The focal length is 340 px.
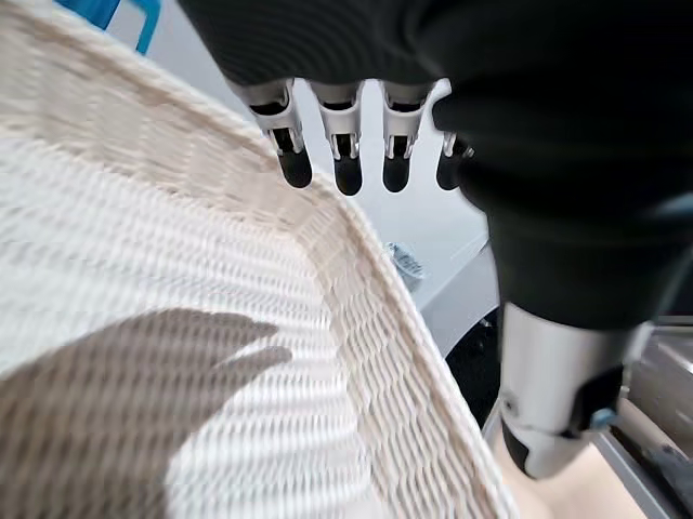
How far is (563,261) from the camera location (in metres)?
0.05

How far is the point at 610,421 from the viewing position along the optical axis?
2.73 inches

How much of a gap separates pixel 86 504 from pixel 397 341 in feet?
0.67

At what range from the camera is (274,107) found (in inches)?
4.73

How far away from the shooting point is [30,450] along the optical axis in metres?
0.14

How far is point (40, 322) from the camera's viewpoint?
16.7 cm

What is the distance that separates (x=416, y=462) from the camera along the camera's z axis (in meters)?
0.23

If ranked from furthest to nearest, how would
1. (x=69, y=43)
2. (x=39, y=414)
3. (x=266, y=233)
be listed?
(x=266, y=233)
(x=69, y=43)
(x=39, y=414)

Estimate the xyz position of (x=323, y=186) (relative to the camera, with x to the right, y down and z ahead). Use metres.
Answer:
(-0.029, -0.087, 0.319)

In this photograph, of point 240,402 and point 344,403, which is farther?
point 344,403

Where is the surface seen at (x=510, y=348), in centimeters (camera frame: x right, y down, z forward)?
(3.3, 1.5, 7.2)

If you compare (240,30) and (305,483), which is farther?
(305,483)

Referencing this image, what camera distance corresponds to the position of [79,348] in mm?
173

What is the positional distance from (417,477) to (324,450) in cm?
6.5

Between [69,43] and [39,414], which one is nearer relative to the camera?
[39,414]

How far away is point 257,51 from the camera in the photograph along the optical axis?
0.246 feet

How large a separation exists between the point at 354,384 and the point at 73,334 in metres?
0.19

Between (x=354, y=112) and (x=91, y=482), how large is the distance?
19.4cm

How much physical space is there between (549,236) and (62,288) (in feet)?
0.74

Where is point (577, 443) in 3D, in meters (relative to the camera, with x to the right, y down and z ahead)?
(0.049, 0.036, 0.074)

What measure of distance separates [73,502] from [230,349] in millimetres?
105

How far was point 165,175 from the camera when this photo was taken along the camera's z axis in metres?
0.27

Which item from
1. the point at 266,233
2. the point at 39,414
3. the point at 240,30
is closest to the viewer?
the point at 240,30
